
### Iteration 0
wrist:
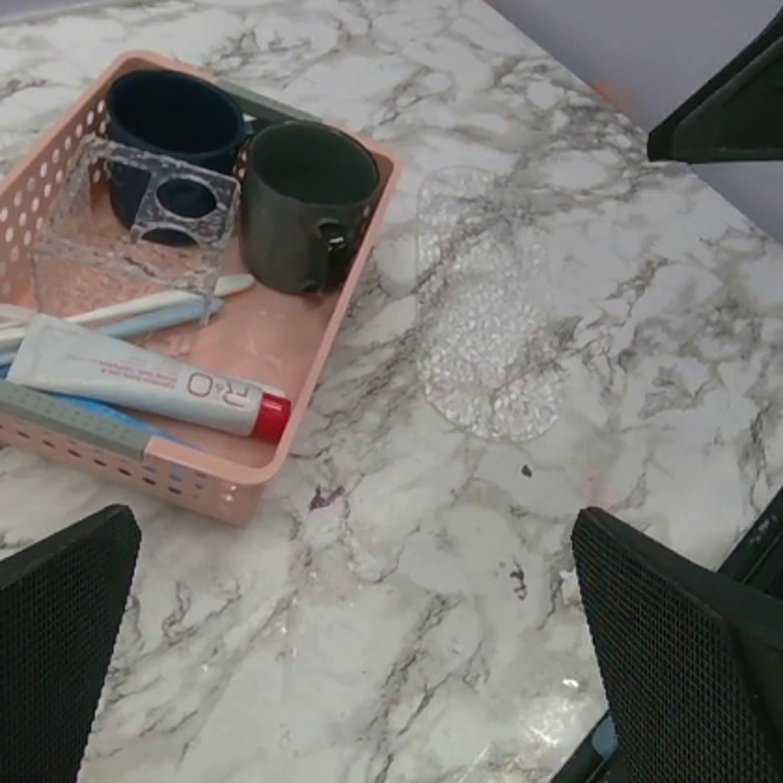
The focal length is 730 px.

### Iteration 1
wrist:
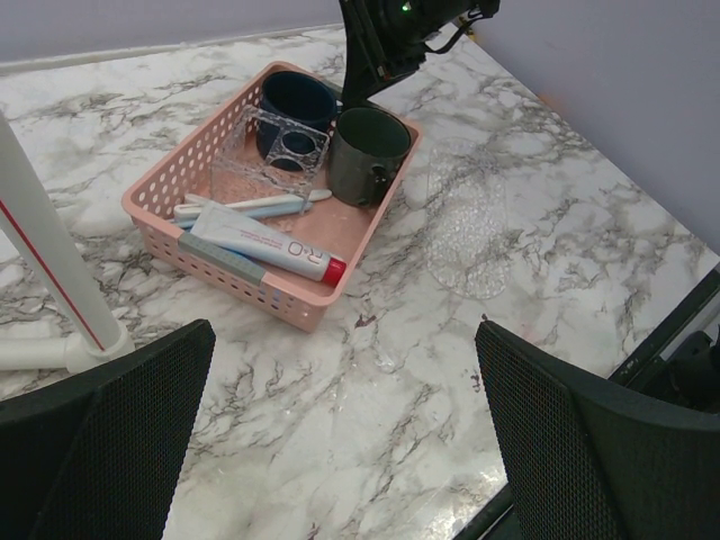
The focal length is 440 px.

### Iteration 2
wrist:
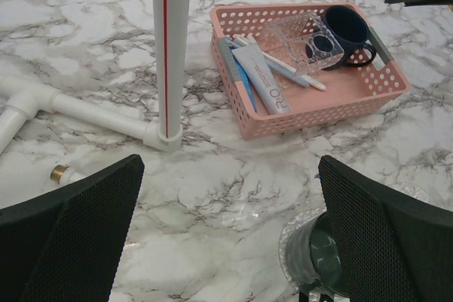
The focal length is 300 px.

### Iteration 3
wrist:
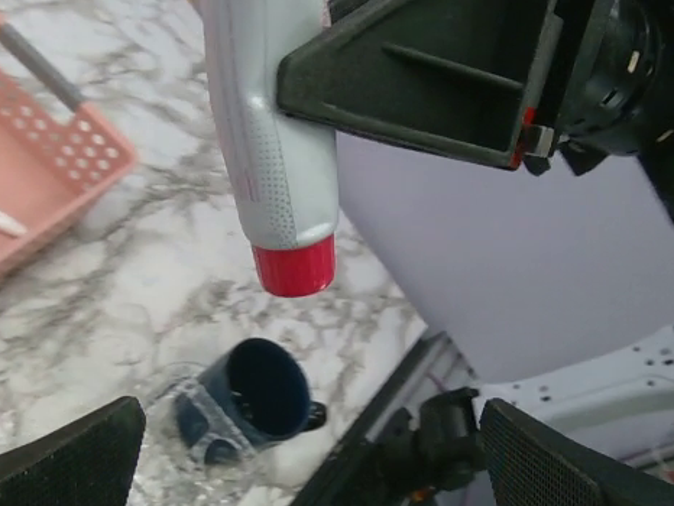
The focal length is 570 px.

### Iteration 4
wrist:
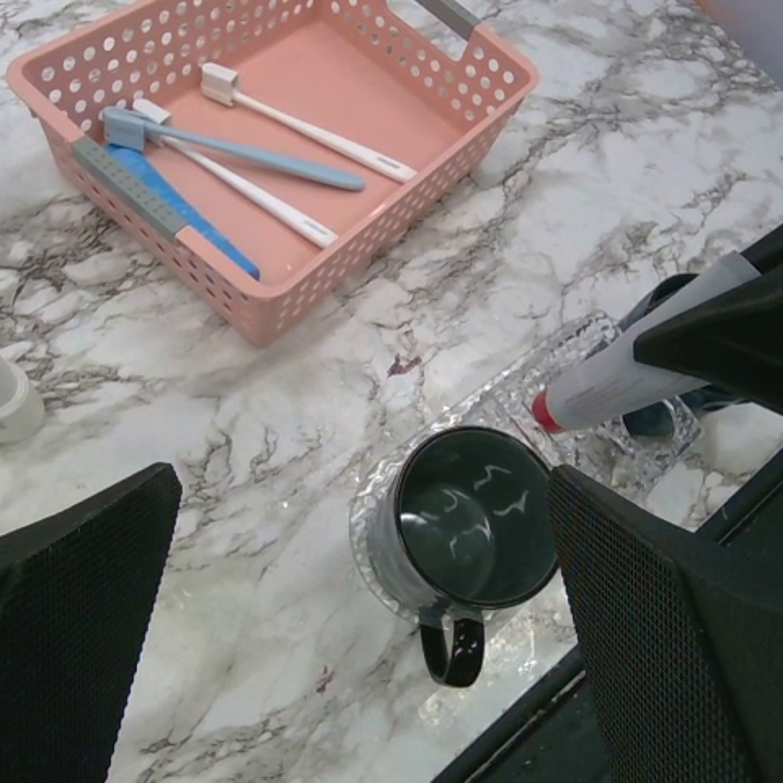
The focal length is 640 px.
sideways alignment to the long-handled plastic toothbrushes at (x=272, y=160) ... 7.7 centimetres left
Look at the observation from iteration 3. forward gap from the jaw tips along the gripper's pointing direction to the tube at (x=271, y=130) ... 5.8 centimetres
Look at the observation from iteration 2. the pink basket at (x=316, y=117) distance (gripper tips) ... 33.7 centimetres
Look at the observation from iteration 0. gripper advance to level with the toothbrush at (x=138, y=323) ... 26.8 centimetres
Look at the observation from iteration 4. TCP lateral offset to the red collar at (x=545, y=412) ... 9.2 centimetres right
